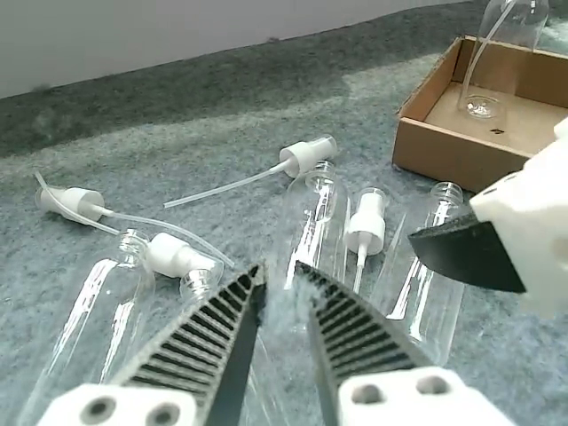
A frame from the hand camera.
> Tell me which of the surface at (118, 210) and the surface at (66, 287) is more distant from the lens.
the surface at (118, 210)
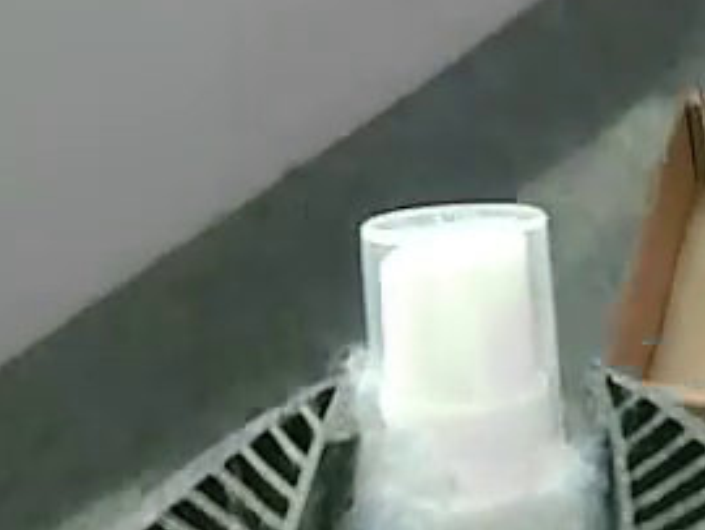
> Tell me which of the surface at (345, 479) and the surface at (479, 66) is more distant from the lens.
the surface at (479, 66)
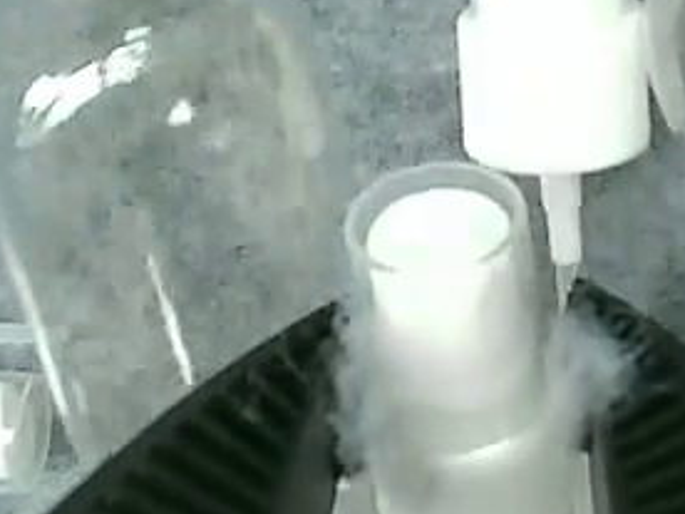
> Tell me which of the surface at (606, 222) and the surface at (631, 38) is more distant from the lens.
the surface at (606, 222)
